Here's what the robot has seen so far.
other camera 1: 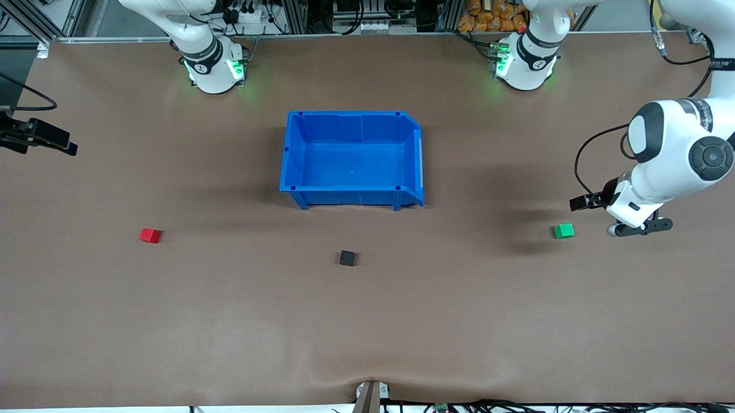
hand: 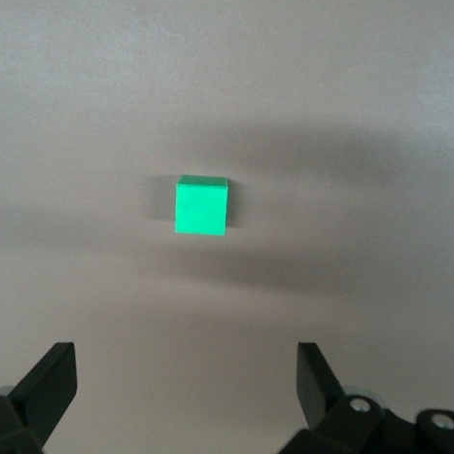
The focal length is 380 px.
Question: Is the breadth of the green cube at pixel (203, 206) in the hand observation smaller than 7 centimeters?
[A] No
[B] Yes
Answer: [B]

